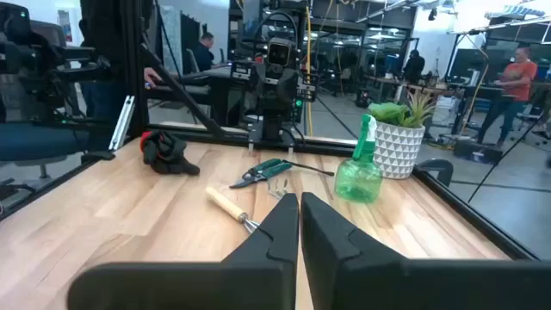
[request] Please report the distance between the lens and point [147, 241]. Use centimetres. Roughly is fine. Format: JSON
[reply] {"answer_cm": 36}
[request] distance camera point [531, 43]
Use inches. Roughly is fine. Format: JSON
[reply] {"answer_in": 166}
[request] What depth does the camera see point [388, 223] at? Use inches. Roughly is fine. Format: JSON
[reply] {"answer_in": 18}
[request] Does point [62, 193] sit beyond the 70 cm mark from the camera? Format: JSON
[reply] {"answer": false}
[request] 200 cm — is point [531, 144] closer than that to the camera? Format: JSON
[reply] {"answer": false}
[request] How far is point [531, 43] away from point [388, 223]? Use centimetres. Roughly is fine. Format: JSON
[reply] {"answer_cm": 563}
